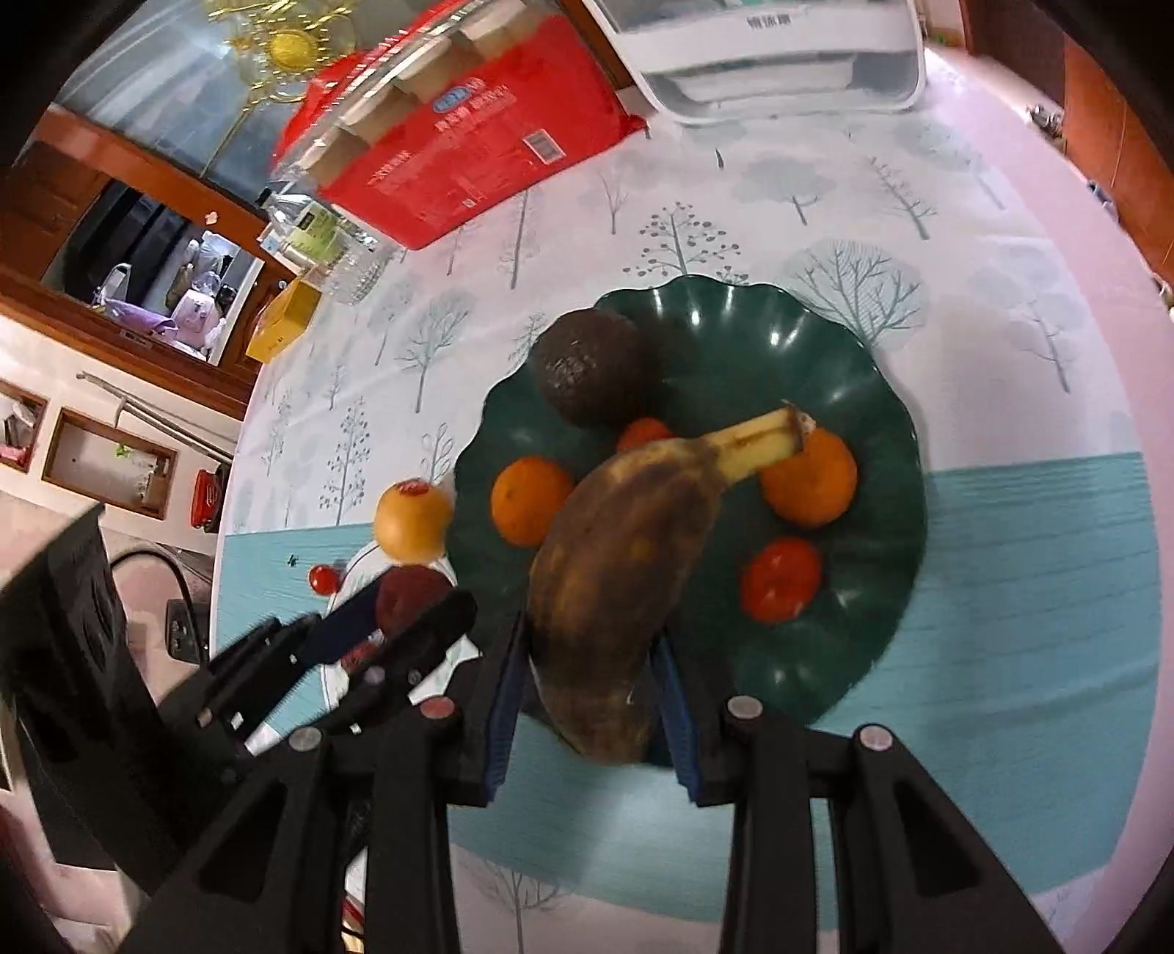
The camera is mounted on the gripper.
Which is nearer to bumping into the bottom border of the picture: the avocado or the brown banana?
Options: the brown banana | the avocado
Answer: the brown banana
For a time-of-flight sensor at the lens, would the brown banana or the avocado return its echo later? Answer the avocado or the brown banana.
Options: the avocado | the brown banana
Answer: the avocado
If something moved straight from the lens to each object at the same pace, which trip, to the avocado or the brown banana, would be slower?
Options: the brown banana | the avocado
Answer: the avocado
